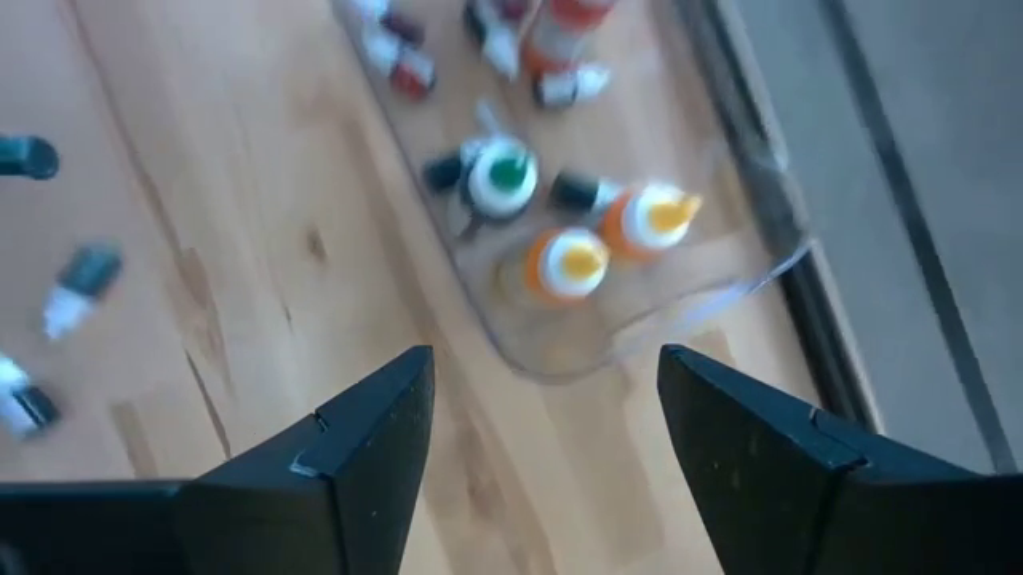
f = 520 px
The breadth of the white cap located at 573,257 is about 3 cm.
